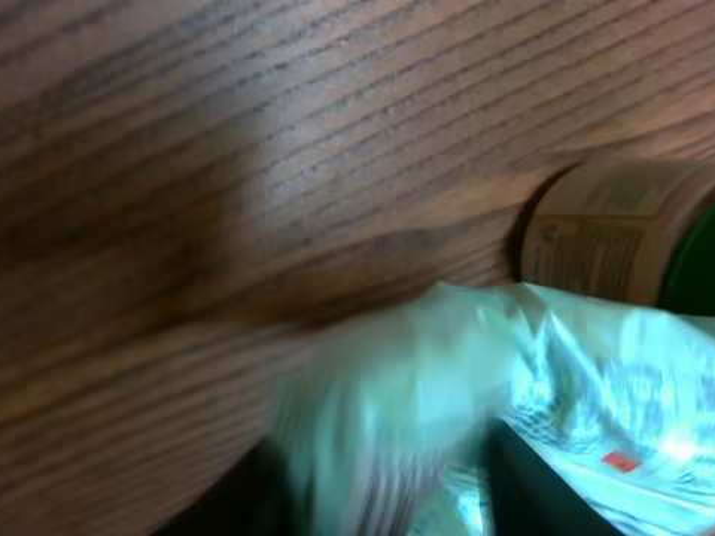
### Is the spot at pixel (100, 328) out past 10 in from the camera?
No.

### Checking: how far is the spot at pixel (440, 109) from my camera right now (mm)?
148 mm.

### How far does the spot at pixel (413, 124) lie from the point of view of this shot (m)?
0.147 m.

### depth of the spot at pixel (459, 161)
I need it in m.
0.154 m.

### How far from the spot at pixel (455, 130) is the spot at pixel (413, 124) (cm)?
1.4 cm.

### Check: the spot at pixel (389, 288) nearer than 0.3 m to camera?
Yes.

